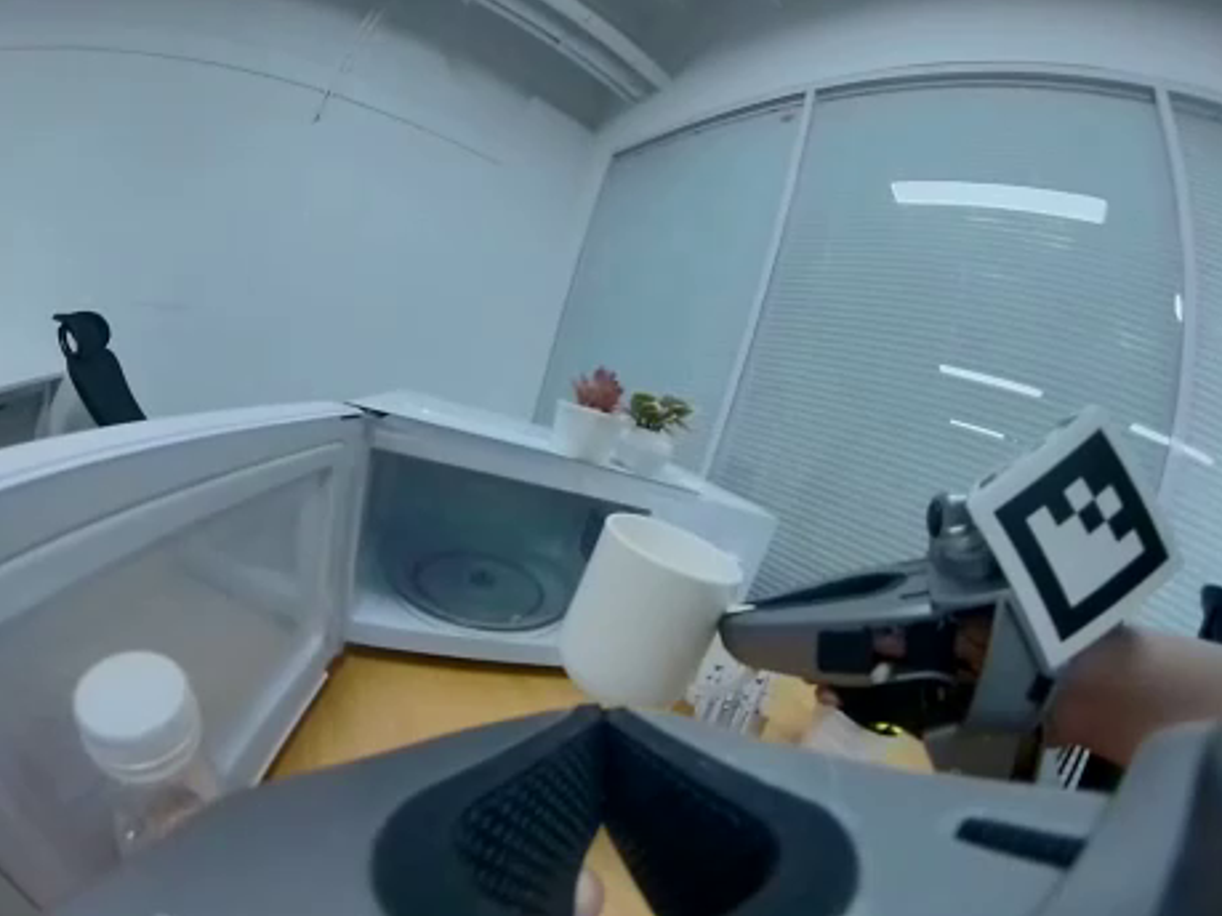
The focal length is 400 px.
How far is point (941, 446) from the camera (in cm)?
75.5
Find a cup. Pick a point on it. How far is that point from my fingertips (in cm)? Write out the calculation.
Where the fingertips would meet: at (635, 692), depth ≈ 11.0 cm
Cup: at (653, 611), depth ≈ 19.0 cm
Forward = object depth - fingertip depth = 19.0 - 11.0 = 8.0 cm
Right of the fingertips ≈ 1.4 cm
Down from the fingertips ≈ -0.3 cm
Straight-line distance = √(forward² + right² + down²) = √(8.0² + 1.4² + (-0.3)²) = 8.1 cm
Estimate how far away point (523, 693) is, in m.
0.409
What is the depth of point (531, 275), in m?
1.863
